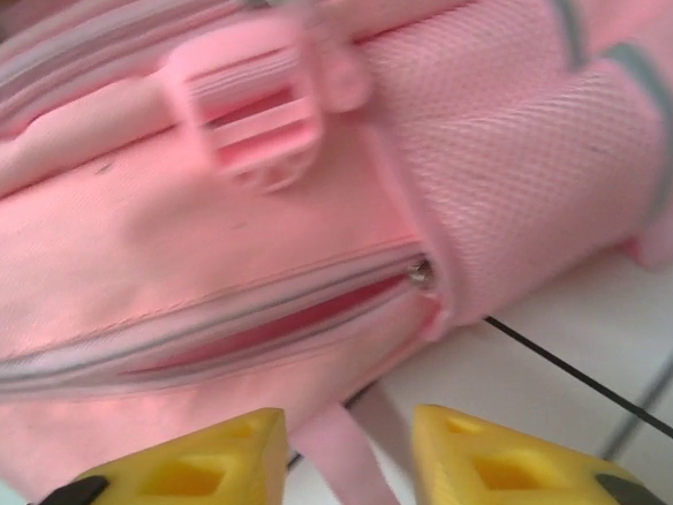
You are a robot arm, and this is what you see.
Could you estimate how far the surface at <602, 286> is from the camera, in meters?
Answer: ~0.225 m
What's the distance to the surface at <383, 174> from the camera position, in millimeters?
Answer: ~144 mm
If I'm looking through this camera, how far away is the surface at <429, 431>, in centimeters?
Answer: ~7.6 cm
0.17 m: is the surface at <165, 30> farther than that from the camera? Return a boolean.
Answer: false
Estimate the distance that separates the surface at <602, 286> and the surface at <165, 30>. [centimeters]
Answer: ~22.0 cm
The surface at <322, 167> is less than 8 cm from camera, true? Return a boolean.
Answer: false
